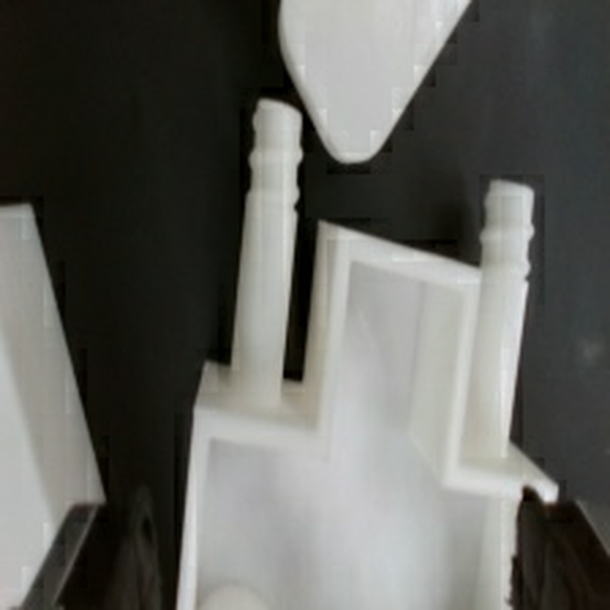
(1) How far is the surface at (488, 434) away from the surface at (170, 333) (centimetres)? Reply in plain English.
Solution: Between the surface at (488, 434) and the surface at (170, 333), the distance is 9.6 cm.
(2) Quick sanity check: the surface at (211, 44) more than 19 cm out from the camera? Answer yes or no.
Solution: No
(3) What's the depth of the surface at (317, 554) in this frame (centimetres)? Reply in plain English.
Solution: Relative to the camera, the surface at (317, 554) sits at a depth of 14.3 cm.
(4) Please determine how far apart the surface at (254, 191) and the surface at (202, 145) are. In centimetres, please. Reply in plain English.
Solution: The distance of the surface at (254, 191) from the surface at (202, 145) is about 2.6 cm.
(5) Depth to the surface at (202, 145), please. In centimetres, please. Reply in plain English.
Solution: Relative to the camera, the surface at (202, 145) sits at a depth of 12.9 cm.
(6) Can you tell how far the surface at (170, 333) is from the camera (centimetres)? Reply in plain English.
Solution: The surface at (170, 333) is at a depth of 13.2 cm.
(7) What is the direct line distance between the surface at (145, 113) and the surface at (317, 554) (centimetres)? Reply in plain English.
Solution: The surface at (145, 113) and the surface at (317, 554) sit about 9.4 cm from each other.
